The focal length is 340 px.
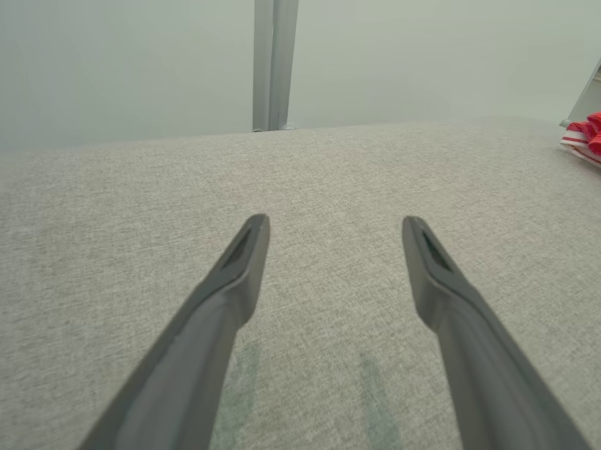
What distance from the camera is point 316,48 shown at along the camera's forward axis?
58.1 cm

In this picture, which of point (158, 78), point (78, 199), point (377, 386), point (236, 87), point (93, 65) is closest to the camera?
point (377, 386)

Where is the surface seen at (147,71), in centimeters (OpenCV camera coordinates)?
(-22.7, -22.8, 49.1)

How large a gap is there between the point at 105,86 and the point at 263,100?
246 millimetres

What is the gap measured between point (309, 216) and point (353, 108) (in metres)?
0.55

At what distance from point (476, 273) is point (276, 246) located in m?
0.11

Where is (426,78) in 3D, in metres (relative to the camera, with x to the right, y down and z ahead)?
(0.280, -0.324, 0.704)

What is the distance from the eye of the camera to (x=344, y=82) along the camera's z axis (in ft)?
2.10

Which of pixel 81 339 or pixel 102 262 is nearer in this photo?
pixel 81 339

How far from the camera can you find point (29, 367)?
0.12m

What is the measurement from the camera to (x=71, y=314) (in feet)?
0.44

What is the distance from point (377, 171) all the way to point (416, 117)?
57.9 centimetres

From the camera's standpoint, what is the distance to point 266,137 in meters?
0.31

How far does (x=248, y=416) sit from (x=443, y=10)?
2.516ft

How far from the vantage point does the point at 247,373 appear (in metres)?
0.12

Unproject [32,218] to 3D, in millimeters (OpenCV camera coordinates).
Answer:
(-140, -3, 178)

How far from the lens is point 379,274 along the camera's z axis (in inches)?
6.70

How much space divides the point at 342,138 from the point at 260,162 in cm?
10.4

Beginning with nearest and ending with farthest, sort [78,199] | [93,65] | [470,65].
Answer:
1. [78,199]
2. [93,65]
3. [470,65]

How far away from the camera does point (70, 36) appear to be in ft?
1.41

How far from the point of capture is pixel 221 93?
1.822ft

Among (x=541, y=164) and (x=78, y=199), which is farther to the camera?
(x=541, y=164)

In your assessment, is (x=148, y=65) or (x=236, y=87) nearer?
(x=148, y=65)
